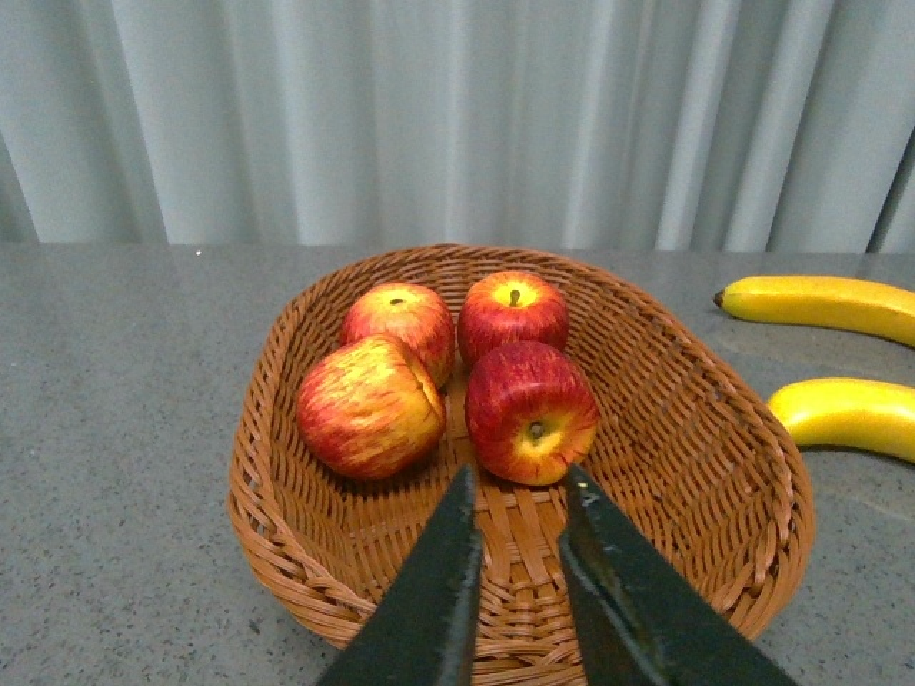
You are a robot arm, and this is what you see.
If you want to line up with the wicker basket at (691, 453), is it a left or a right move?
right
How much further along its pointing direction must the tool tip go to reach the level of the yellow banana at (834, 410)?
roughly 18.8cm
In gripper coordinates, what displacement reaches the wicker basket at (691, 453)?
right: 10.7cm; down: 11.5cm; forward: 14.1cm
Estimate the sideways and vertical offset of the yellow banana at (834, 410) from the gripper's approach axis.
right: 20.9cm; down: 12.3cm
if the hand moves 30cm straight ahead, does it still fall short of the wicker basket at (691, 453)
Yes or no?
no
